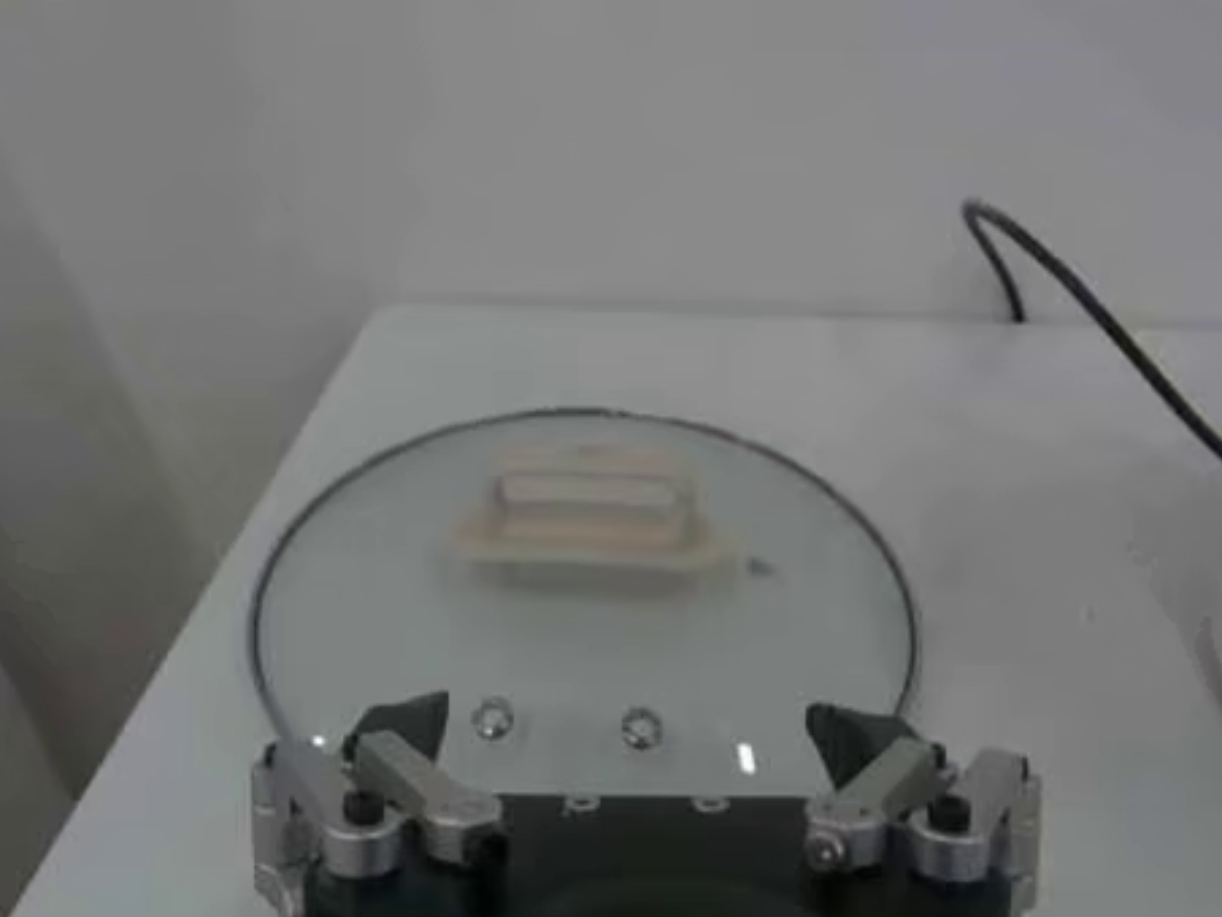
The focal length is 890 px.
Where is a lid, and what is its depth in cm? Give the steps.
Position in the image: (588, 569)
Endpoints: (258, 601), (909, 601)
Size in pixels = 909 - 258 = 651 px
Real size ~ 27.6 cm
Depth = focal length * real size / size in pixels = 890 * 27.6 / 651 = 37.7 cm
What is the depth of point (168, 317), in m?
0.627
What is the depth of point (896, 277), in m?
0.598
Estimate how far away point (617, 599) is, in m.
0.375
